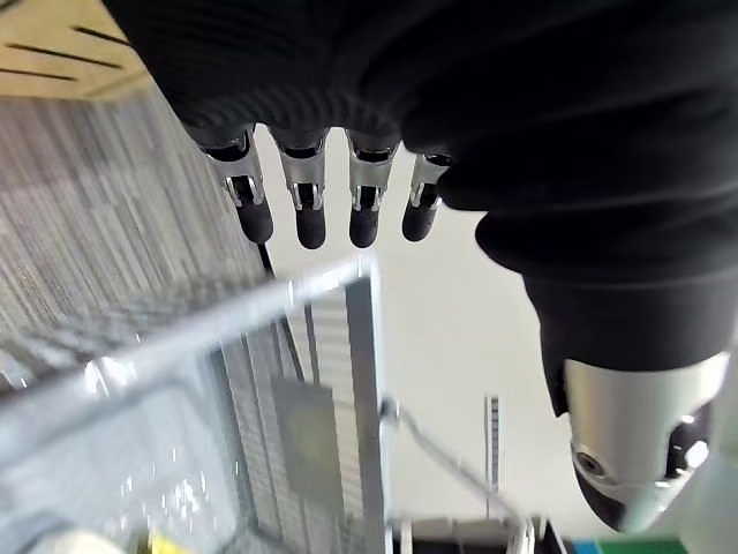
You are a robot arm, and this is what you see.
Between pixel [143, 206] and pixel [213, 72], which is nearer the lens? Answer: Between pixel [143, 206] and pixel [213, 72], the nearer to the camera turns out to be pixel [213, 72].
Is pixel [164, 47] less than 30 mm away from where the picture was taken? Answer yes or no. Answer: No.
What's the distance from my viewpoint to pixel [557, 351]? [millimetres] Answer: The distance between the camera and pixel [557, 351] comes out to 74 mm.
